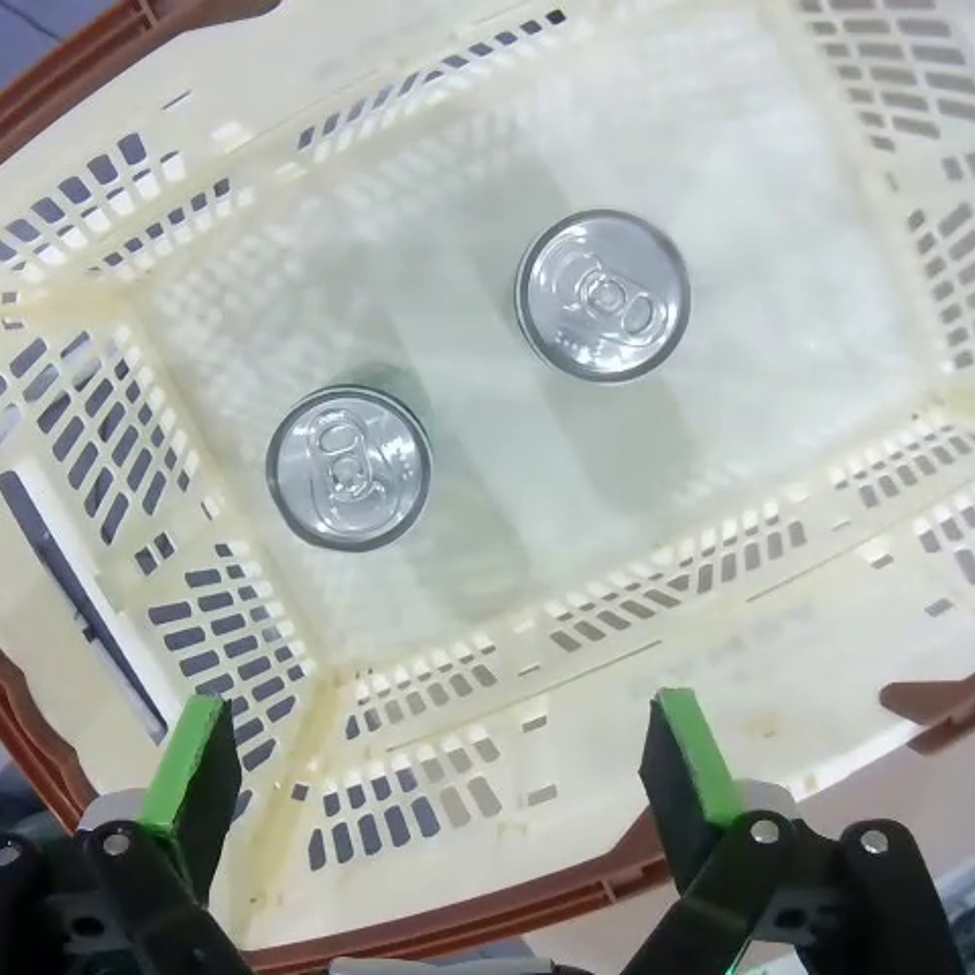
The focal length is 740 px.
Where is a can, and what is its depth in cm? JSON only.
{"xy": [350, 458], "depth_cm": 22.0}
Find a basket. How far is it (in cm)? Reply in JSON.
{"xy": [872, 163], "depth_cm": 26.6}
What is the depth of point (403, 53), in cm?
21.6
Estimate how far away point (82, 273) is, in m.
0.274
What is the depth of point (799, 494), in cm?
31.0
